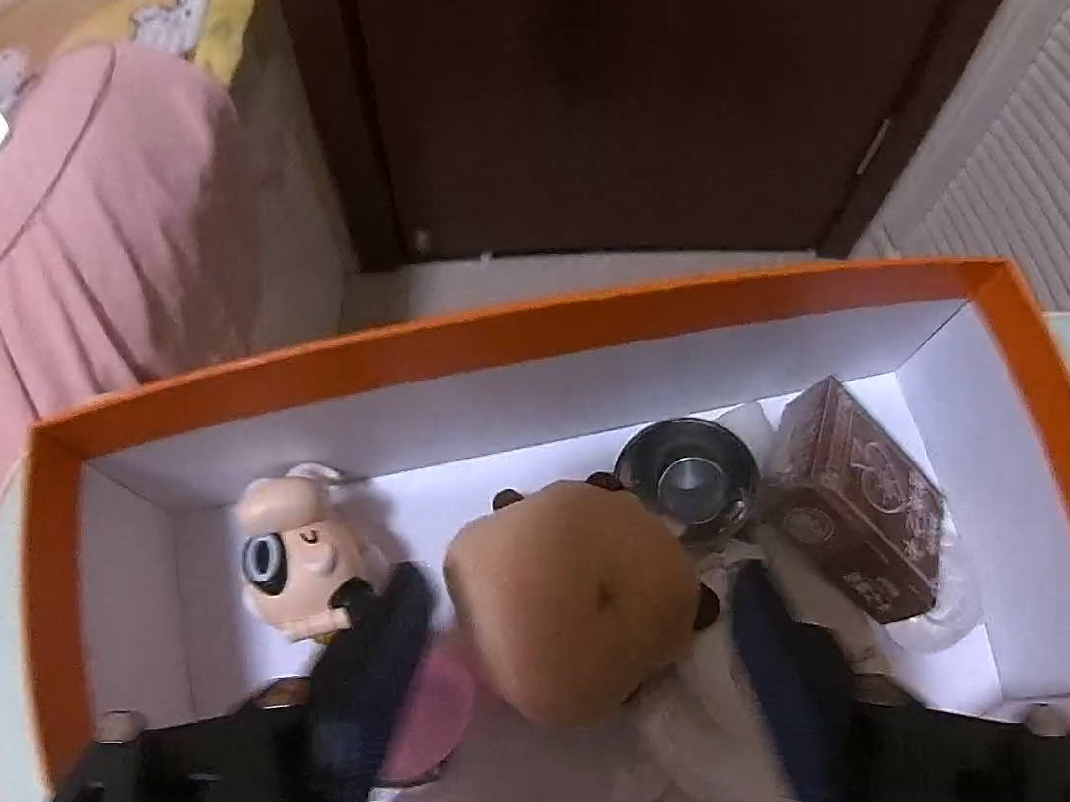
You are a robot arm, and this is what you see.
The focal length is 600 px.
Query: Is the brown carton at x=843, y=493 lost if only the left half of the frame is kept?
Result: yes
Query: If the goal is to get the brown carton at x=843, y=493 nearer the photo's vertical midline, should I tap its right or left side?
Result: right
